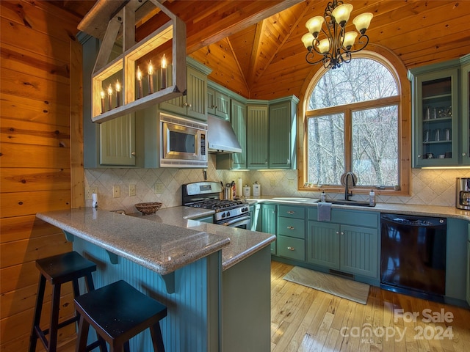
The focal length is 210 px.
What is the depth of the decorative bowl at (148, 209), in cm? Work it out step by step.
Edge pixels: (134, 206), (162, 204)
Real size ≈ 29.0 cm
Size in pixels = √((162 - 134)² + (206 - 204)²) = 28 px
Distance from the camera = focal length · real size / size in pixels = 210 · 29.0 / 28 = 217.5 cm
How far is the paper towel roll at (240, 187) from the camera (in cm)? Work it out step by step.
Edge pixels: (239, 177), (240, 197)
Real size ≈ 35.7 cm
Size in pixels = √((240 - 239)² + (197 - 177)²) = 20 px
Distance from the camera = focal length · real size / size in pixels = 210 · 35.7 / 20 = 374.9 cm
